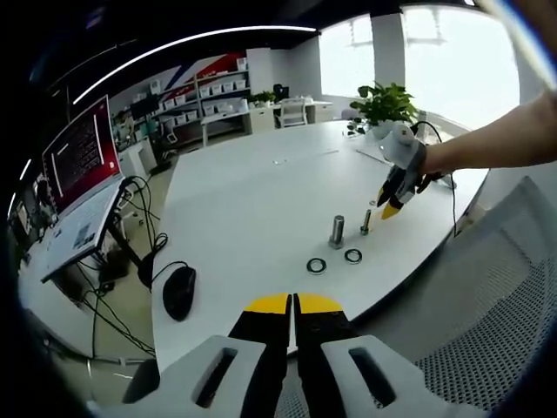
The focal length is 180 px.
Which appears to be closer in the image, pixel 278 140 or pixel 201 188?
pixel 201 188

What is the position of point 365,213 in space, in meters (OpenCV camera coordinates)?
(0.186, 0.006, 0.429)

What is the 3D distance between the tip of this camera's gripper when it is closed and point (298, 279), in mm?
196

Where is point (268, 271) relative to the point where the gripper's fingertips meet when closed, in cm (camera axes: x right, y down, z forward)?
(-3.7, 6.0, 20.1)

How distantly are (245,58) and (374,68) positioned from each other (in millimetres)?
3896

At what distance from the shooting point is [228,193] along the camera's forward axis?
0.558 metres

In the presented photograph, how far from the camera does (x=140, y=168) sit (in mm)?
2642

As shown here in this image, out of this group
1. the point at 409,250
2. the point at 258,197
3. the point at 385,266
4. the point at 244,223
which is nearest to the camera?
the point at 385,266

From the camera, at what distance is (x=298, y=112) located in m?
2.988

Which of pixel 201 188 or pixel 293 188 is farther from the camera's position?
pixel 201 188

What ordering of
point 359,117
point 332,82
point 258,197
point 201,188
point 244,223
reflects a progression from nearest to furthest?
point 244,223 < point 258,197 < point 201,188 < point 359,117 < point 332,82

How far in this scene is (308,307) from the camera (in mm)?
86

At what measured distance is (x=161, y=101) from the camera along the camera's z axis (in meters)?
3.865

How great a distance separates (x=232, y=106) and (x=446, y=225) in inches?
141.55

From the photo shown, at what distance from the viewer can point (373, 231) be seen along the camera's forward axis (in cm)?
38.0

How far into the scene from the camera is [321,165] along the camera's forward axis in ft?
2.187

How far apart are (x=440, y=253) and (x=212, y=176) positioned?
0.788m

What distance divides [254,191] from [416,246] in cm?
46.7

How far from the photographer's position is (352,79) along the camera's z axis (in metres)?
2.829

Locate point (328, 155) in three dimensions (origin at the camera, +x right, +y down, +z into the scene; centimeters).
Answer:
(16.3, -23.6, 74.3)

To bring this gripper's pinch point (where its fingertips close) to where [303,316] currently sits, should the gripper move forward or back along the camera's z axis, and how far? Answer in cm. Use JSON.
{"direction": "back", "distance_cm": 4.6}

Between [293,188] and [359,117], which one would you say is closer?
[293,188]

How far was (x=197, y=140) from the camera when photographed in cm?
464.5

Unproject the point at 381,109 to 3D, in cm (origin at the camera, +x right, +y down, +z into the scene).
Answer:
(51.9, -57.7, 83.2)

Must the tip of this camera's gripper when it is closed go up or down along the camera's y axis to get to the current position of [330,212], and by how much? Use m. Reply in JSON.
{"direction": "up", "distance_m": 0.047}

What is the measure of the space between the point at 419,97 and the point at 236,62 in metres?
5.104

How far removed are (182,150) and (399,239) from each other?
5213mm
